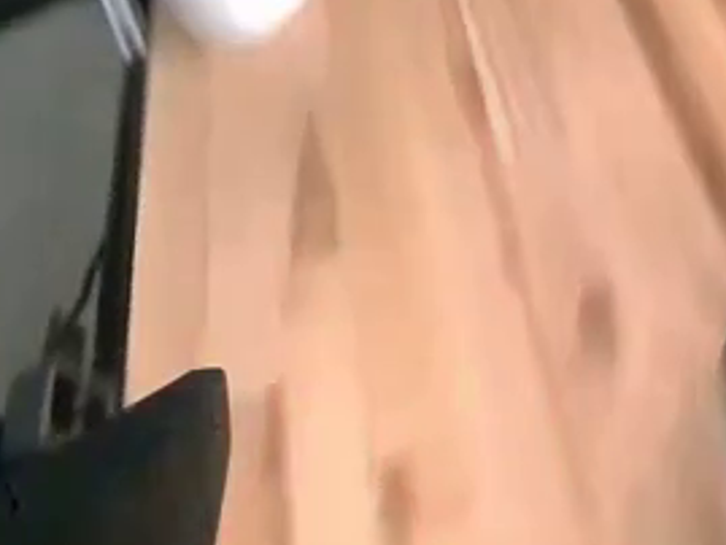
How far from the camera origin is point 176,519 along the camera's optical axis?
8.9 centimetres

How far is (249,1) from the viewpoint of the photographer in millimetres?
587

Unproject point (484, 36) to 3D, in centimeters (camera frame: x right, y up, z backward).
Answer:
(7.2, 14.0, -51.0)

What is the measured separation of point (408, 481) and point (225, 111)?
293 millimetres

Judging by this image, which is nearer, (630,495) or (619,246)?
(630,495)

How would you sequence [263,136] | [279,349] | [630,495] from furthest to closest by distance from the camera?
[263,136] → [279,349] → [630,495]

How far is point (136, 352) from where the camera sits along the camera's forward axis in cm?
48.8

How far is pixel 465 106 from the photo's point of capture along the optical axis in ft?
1.593

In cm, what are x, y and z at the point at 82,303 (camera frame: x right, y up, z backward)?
(-16.5, -1.8, -52.7)

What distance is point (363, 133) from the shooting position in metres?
0.508

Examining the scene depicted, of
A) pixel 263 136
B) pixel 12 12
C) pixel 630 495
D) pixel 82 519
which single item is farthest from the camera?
pixel 12 12

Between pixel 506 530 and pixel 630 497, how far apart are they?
51mm

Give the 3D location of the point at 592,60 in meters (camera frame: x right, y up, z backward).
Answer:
(0.125, 0.115, -0.465)

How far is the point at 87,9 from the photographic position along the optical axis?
28.00 inches

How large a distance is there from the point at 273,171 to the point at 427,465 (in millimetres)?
217

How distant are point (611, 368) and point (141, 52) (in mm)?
439

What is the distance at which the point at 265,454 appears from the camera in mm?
418

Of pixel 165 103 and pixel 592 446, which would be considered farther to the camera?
pixel 165 103

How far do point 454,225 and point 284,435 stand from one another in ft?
0.439

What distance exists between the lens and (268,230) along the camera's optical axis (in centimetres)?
49.7

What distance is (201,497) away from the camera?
97 mm

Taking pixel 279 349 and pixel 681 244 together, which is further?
pixel 279 349

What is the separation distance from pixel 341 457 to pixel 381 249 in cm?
11.2
